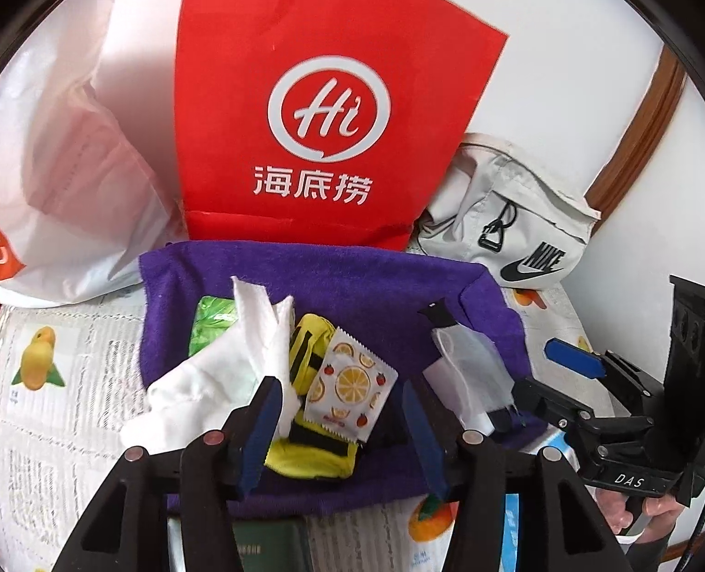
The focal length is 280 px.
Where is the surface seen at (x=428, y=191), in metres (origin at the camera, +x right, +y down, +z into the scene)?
(0.070, -0.088, 0.245)

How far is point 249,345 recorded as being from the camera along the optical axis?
148 mm

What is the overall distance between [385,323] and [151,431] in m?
0.213

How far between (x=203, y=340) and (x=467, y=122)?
0.865ft

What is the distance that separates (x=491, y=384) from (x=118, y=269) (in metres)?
0.331

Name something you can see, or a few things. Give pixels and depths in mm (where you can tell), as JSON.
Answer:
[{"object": "red paper bag", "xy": [329, 116], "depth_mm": 174}, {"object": "crumpled white tissue", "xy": [223, 374], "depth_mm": 138}, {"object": "white plastic bag", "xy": [67, 175]}, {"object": "fruit-print sachet", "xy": [350, 389], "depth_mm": 179}, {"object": "purple towel", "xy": [329, 286], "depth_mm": 267}, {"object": "fruit-print table cover", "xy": [62, 387]}]

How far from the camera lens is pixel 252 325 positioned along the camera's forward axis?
152mm

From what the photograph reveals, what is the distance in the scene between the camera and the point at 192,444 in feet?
0.210

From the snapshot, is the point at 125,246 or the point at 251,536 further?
the point at 125,246

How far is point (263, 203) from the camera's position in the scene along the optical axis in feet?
0.738

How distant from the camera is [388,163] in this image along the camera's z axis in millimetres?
214

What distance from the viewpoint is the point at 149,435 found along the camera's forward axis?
9.8 cm

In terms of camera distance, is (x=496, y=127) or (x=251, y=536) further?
(x=496, y=127)

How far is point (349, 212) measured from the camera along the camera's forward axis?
0.248 metres

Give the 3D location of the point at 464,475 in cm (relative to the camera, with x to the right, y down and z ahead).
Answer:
(3.2, 5.2, 6.1)

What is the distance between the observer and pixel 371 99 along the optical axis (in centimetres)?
16.7

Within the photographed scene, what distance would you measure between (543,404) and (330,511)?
0.451ft

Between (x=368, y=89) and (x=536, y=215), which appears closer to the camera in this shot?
(x=368, y=89)
